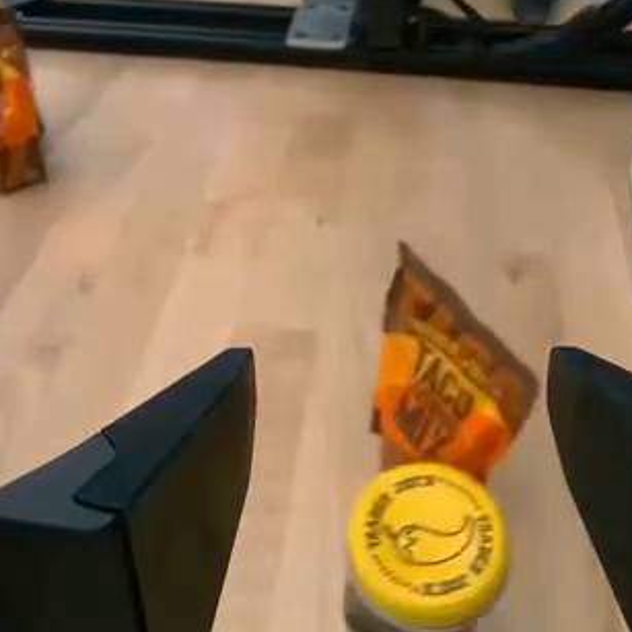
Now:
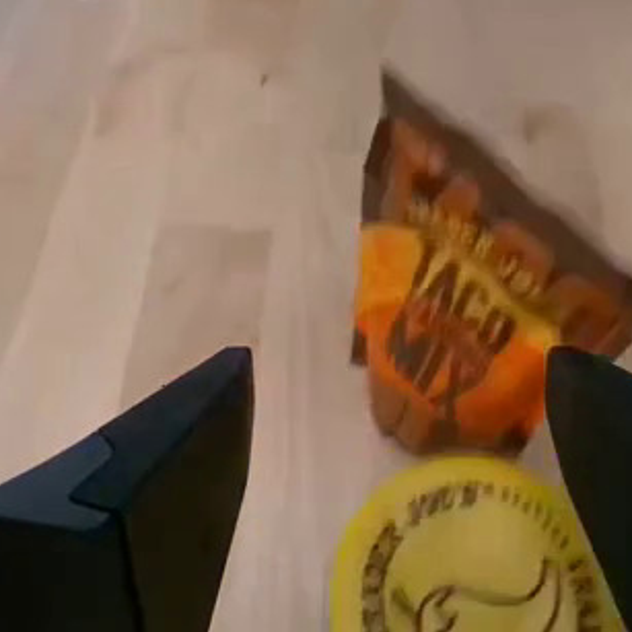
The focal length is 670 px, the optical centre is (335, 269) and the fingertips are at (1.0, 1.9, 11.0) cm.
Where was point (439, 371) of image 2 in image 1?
[428, 433]
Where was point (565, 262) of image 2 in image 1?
[498, 359]
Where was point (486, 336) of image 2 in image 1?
[457, 408]
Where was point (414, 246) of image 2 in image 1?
[415, 348]
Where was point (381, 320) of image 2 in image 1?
[391, 398]
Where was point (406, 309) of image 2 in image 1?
[408, 391]
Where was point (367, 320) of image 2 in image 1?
[382, 398]
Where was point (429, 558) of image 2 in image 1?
[404, 511]
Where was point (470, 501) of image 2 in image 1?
[429, 483]
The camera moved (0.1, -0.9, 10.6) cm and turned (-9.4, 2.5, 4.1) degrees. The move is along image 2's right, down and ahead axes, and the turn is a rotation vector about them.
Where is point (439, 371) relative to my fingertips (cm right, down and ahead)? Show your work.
Same point in image 1: (428, 433)
Lens distortion: small
Without the rotation = (428, 433) rotated by (9.4, -2.5, -4.1) degrees = (404, 314)
Shift in y = 314 − 371 = -57 px
Pixels from centre = 314 − 269 = 45 px
Depth = (focal length × move down − pixels from centre × move ahead) ÷ shift = (670 × (-0.9) − 45 × 10.6) ÷ (-57) = (-603 − 477) ÷ (-57) = -1080 ÷ (-57) = 18.9 cm
Right of the camera = (x − centre x) × depth ÷ focal length = (439 − 335) × 18.9 ÷ 670 = 2.9 cm
Down from the camera = (y − centre y) × depth ÷ focal length = (371 − 269) × 18.9 ÷ 670 = 2.9 cm
From the fingertips = (right, down, depth) − fingertips = (2.9, 2.9, 18.9) − (1.0, 1.9, 11.0) = (1.9, 1.0, 7.9) cm
If I closed now, would that point be between the fingertips? no
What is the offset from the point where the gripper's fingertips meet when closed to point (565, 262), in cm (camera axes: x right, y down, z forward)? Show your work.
Same point in image 1: (498, 359)
Lens distortion: small
Without the rotation = (498, 359) rotated by (9.4, -2.5, -4.1) degrees = (468, 238)
Shift in x = 468 − 565 = -97 px
Pixels from centre = 468 − 335 = 133 px
Depth = (focal length × move right − pixels from centre × move ahead) ÷ shift = (670 × 0.1 − 133 × 10.6) ÷ (-97) = (67 − 1409.8) ÷ (-97) = -1342.8 ÷ (-97) = 13.8 cm
Right of the camera = (x − centre x) × depth ÷ focal length = (565 − 335) × 13.8 ÷ 670 = 4.7 cm
Down from the camera = (y − centre y) × depth ÷ focal length = (262 − 269) × 13.8 ÷ 670 = -0.1 cm
From the fingertips = (right, down, depth) − fingertips = (4.7, -0.1, 13.8) − (1.0, 1.9, 11.0) = (3.7, -2.0, 2.8) cm
If I closed now, would that point be between the fingertips? no
